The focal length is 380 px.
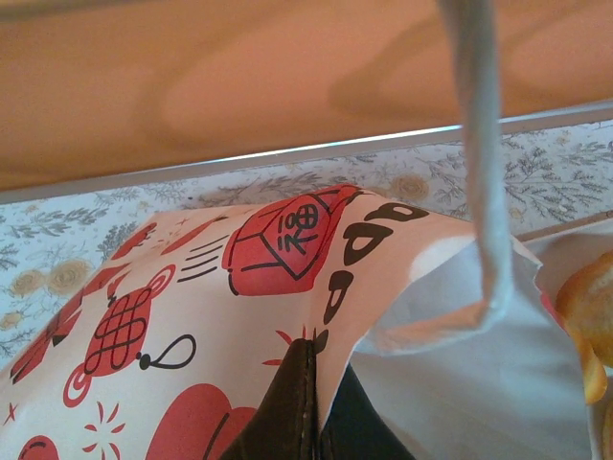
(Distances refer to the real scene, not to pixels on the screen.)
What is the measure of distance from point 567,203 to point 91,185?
1.717ft

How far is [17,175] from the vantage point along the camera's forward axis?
0.452m

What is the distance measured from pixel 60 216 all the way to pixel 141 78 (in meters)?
0.177

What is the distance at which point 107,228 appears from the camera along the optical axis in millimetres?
396

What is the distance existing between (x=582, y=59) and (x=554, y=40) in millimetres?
53

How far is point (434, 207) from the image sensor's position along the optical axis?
1.258 feet

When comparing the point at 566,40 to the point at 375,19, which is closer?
the point at 375,19

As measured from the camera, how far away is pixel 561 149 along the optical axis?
416 mm

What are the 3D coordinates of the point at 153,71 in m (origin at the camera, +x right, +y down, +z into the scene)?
(-0.155, -0.159, 0.374)

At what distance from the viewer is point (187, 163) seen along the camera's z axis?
46.8 centimetres

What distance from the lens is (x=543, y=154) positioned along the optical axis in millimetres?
413

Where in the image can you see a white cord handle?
[480, 145]

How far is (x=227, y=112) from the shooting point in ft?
1.385

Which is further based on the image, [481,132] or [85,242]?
[481,132]

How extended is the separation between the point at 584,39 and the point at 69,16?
52.1 centimetres

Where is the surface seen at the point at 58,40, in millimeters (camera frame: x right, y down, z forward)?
(-228, -173, 339)

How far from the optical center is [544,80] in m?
0.440

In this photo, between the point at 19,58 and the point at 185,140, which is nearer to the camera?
the point at 19,58
